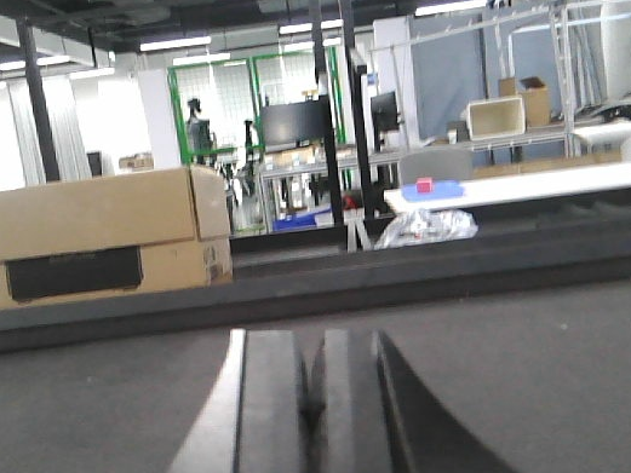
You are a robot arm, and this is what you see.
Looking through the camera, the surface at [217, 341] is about 40.2 inches away.
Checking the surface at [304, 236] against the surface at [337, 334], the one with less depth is the surface at [337, 334].
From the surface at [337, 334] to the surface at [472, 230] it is 70.6 inches.
